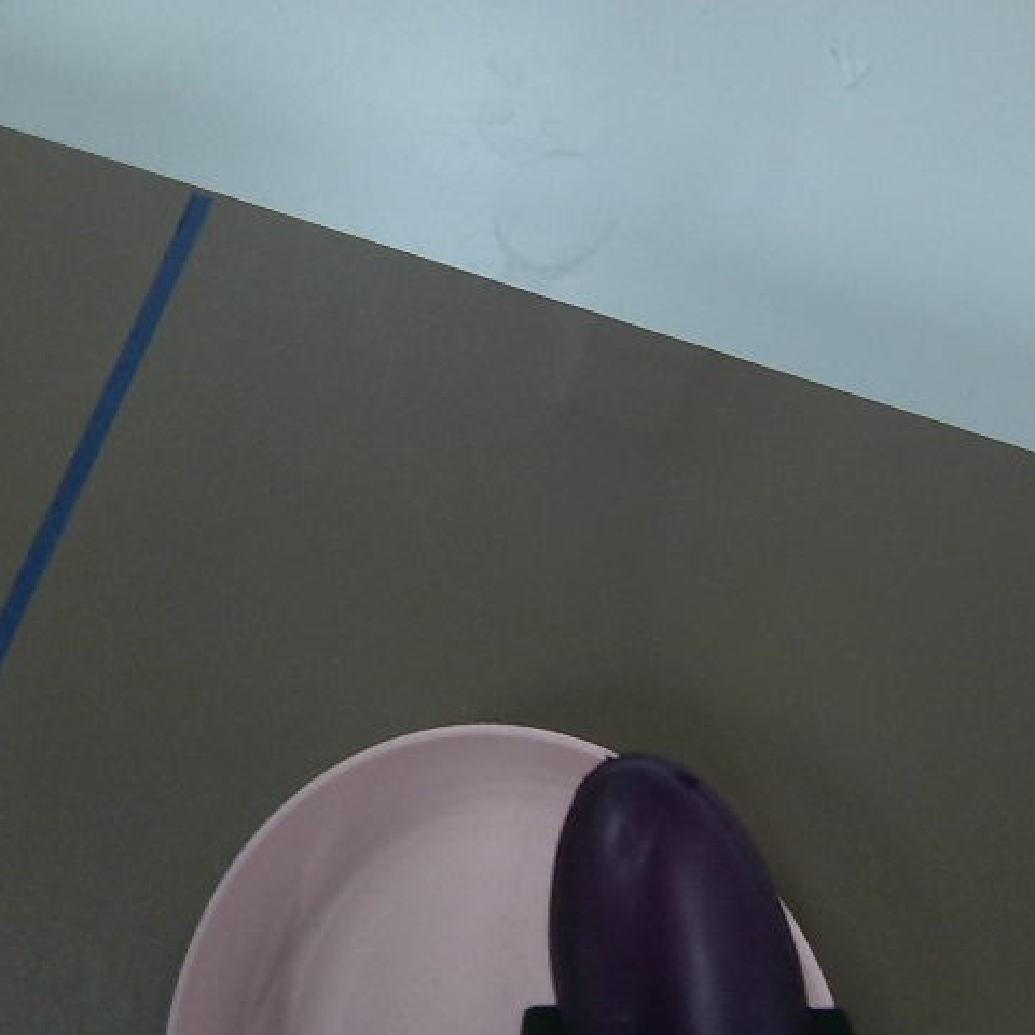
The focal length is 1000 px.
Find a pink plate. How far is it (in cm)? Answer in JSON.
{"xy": [382, 906], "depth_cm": 31.3}
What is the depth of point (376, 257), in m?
0.371
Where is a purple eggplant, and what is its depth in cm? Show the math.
Position in the image: (669, 936)
Endpoints: (553, 894), (775, 894)
Span in pixels = 775 − 553 = 222 px
True span ≈ 4.2 cm
Depth = focal length × true span ÷ span in pixels = 1000 × 4.2 ÷ 222 = 18.9 cm
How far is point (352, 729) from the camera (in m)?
0.336
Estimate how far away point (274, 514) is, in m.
0.360
